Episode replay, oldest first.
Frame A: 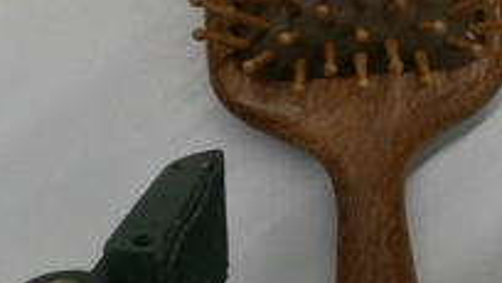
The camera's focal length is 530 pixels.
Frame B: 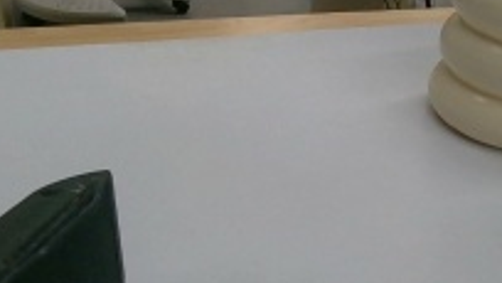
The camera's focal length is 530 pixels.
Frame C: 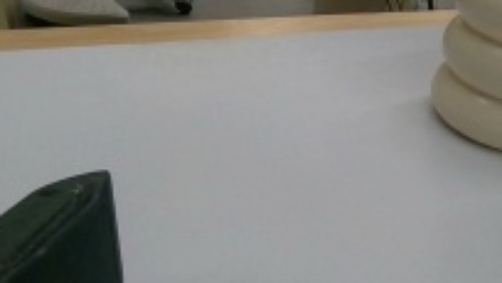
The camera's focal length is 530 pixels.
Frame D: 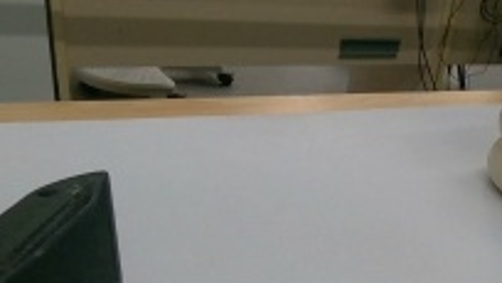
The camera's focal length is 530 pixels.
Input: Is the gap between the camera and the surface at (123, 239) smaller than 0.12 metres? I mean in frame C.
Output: No.
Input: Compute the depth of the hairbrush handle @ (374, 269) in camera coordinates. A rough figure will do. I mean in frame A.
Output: ~0.10 metres.
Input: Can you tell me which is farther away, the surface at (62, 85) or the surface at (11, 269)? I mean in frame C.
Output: The surface at (62, 85).
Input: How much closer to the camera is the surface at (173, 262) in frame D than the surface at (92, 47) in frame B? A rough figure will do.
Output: 0.12 metres.
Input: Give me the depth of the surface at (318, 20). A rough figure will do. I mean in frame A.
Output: ~0.13 metres.
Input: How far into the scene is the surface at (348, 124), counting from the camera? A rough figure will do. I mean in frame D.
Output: ~0.47 metres.
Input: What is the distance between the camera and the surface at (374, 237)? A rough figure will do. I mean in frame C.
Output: ~0.24 metres.
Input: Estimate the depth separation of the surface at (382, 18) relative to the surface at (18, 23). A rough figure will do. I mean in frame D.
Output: ~0.30 metres.
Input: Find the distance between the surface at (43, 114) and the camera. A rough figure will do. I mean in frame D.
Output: ~0.48 metres.
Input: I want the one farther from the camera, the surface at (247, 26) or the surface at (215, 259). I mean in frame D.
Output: The surface at (247, 26).
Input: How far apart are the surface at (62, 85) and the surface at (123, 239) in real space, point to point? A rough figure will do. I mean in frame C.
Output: ~0.15 metres.
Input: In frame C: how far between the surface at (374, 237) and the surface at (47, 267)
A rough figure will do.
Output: ~0.19 metres.
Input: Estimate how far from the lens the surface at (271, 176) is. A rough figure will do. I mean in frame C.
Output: ~0.28 metres.
